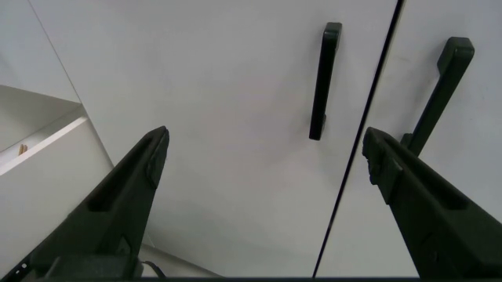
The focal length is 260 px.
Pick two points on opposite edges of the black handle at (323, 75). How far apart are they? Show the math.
True size ≈ 9.9 cm
Edges: (313, 138), (333, 23)
Size in pixels = √((333 − 313)² + (138 − 23)²) = 117 px
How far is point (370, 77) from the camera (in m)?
0.210
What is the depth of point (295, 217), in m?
0.363
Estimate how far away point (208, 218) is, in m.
0.461
